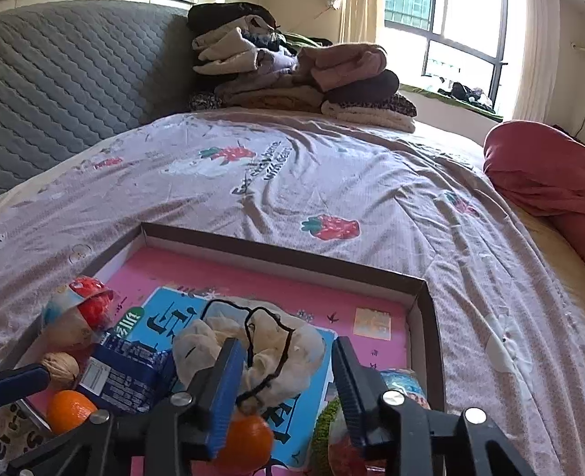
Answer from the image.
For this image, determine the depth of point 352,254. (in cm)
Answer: About 30.8 centimeters from the camera.
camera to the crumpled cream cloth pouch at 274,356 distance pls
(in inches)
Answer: About 4.9 inches from the camera.
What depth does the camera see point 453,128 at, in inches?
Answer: The camera is 89.3 inches from point 453,128.
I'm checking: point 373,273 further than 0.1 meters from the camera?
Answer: Yes.
